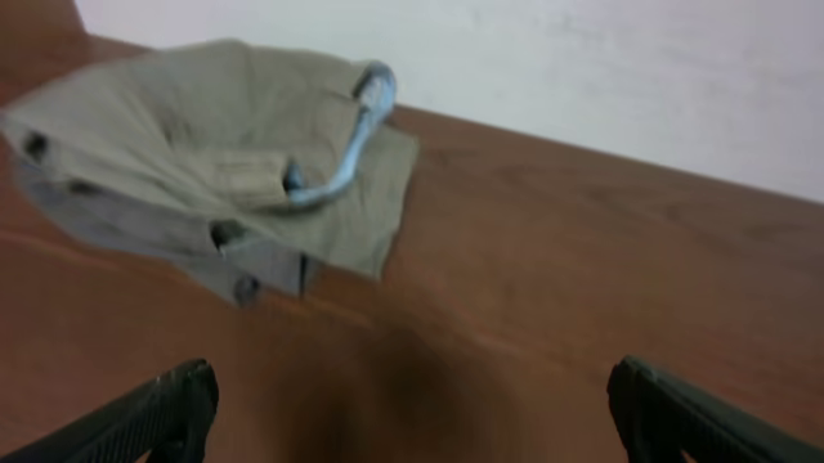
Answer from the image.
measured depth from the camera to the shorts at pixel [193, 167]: 29.5 centimetres
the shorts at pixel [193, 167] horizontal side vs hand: left
